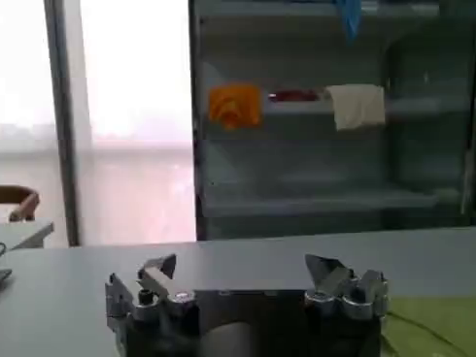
Input: Is the cloth at (358, 101)'s width bigger than 400 mm?
Output: Nope
Input: What's the distance to the cloth at (358, 101) from the camera position? Tell me briefly.
Output: Close to 1163 mm.
